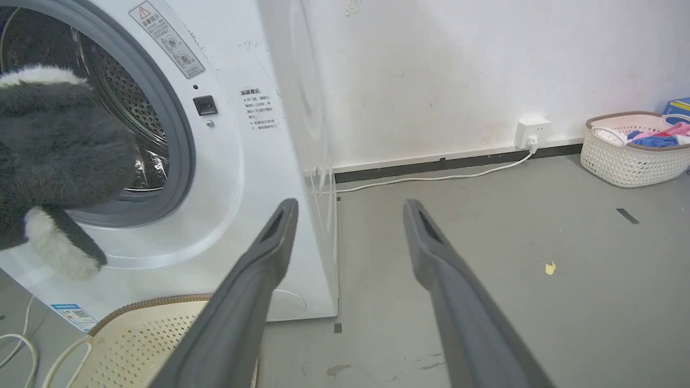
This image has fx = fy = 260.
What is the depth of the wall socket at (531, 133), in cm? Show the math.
True size ~ 11.0 cm
Edge pixels: (516, 133), (550, 133)
Apparent size = 550 - 516 = 34 px
Distance from the camera = focal length * true size / apparent size = 260 * 11.0 / 34 = 84.1 cm
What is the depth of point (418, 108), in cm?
84.2
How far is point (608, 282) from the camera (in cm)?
55.3
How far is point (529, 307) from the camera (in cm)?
53.9
